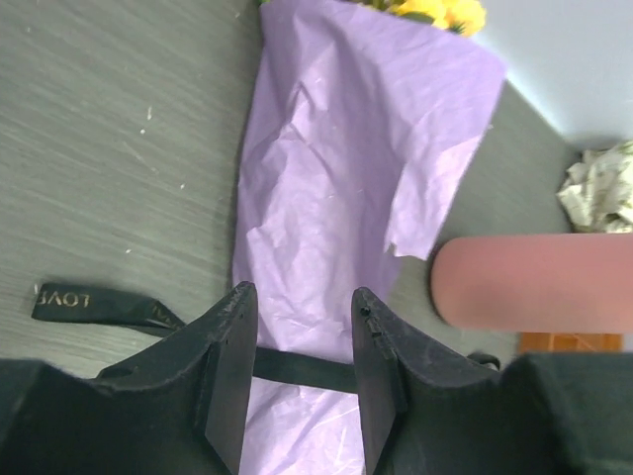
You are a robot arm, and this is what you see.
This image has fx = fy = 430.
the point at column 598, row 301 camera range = 40.5 cm
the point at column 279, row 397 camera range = 34.5 cm
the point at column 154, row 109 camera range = 36.3 cm
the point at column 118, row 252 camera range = 33.7 cm
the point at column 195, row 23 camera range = 39.3 cm
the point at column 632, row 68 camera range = 67.4 cm
